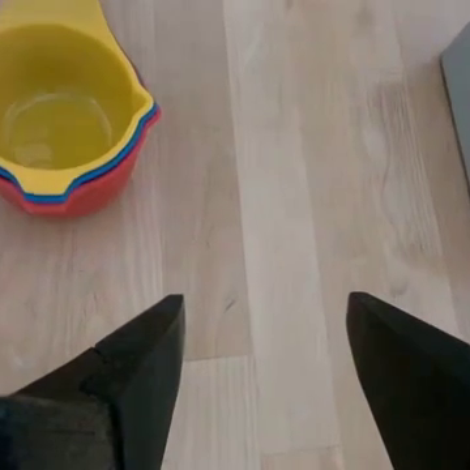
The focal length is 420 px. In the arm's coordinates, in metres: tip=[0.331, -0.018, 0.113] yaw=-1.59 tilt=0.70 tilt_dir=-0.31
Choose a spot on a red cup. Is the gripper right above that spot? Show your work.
Red cup: pixel (81, 199)
Going straight down, the gripper lands at: (188, 341)
Offset right in the image ≈ -0.056 m
Offset up in the image ≈ 0.058 m
Image right, in the arm's axes = (cos(yaw), sin(yaw)) = (cos(-1.59), sin(-1.59)) = (-0.019, -1.000)
Image up, in the arm's axes = (-sin(yaw), cos(yaw)) = (1.000, -0.019)
Move = offset right * image right + offset up * image up = -0.056 * (-0.019, -1.000) + 0.058 * (1.000, -0.019) = (0.059, 0.055) m
New position = tip + move = (0.331, -0.018) + (0.059, 0.055) = (0.390, 0.037) m
Distance to move = sqrt(0.059^2 + 0.055^2) = 0.081 m
Lined up (within 0.02 m)? 0.081 >= 0.02, so no
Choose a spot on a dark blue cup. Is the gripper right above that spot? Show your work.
Dark blue cup: pixel (37, 204)
Going straight down, the gripper lands at: (188, 341)
Offset right in the image ≈ -0.072 m
Offset up in the image ≈ 0.049 m
Image right, in the arm's axes = (cos(yaw), sin(yaw)) = (cos(-1.59), sin(-1.59)) = (-0.019, -1.000)
Image up, in the arm's axes = (-sin(yaw), cos(yaw)) = (1.000, -0.019)
Move = offset right * image right + offset up * image up = -0.072 * (-0.019, -1.000) + 0.049 * (1.000, -0.019) = (0.050, 0.071) m
New position = tip + move = (0.331, -0.018) + (0.050, 0.071) = (0.381, 0.053) m
Distance to move = sqrt(0.050^2 + 0.071^2) = 0.087 m
Lined up (within 0.02 m)? 0.087 >= 0.02, so no
